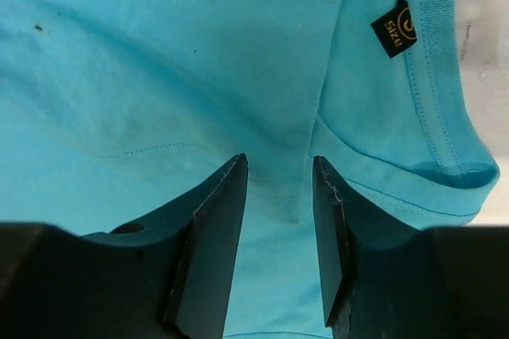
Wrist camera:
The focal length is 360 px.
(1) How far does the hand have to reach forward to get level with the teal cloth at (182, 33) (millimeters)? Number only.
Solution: 46
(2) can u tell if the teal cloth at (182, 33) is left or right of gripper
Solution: left
